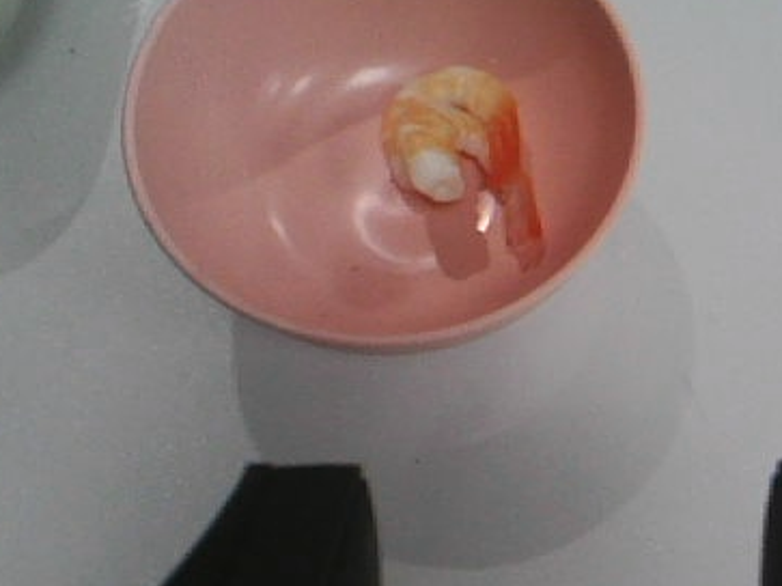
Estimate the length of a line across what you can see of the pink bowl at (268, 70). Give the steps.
Actual span ≈ 13.3 cm
Opposite edges: (123, 123), (640, 123)
Apparent span = 640 - 123 = 517 px
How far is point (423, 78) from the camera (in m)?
0.33
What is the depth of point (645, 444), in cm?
30.8
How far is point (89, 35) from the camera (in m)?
0.35
